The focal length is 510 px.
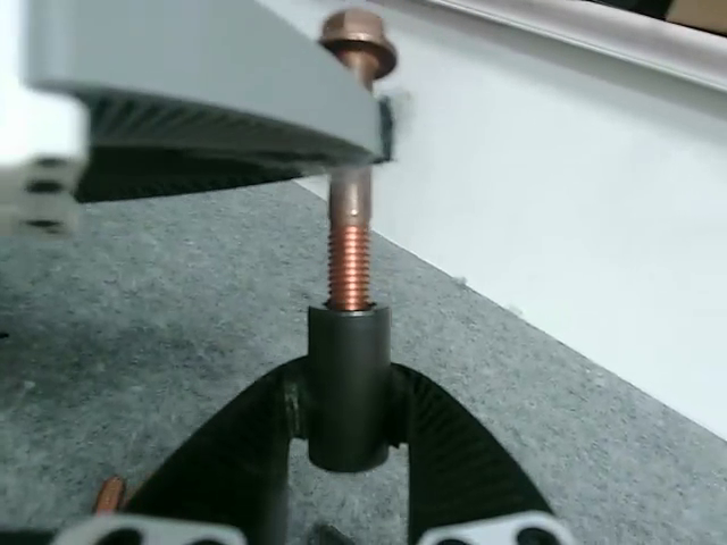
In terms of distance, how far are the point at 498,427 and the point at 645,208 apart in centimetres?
22.0

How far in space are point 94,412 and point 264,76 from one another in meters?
0.25

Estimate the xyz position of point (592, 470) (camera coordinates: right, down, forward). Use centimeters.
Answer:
(14.0, 12.8, 33.3)

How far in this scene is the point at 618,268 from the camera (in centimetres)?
43.7

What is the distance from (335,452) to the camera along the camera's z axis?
0.10 meters

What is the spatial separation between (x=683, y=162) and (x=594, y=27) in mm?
123

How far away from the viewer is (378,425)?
0.11m

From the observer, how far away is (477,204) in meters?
0.50

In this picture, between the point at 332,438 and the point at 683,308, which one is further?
the point at 683,308

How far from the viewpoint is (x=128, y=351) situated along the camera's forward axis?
305 millimetres

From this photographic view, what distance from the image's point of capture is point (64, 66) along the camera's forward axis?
0.154 feet

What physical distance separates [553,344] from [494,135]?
0.657 feet

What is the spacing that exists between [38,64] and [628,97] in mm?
444

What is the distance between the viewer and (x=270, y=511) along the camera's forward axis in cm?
7.9

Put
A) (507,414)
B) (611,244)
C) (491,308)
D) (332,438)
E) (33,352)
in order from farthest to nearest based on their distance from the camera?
(491,308) → (611,244) → (507,414) → (33,352) → (332,438)

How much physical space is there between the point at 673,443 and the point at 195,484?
40.9 centimetres

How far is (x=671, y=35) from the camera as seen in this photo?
35.4 cm

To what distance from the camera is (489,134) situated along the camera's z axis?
1.581ft

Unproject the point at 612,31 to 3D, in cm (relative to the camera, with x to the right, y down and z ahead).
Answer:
(17.4, -17.9, 38.0)

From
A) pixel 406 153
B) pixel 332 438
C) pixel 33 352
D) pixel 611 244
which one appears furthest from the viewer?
pixel 406 153

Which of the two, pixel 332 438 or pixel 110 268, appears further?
pixel 110 268

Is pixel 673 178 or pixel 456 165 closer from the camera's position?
pixel 673 178

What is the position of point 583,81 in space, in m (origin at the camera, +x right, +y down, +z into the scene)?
(0.170, -0.158, 0.424)
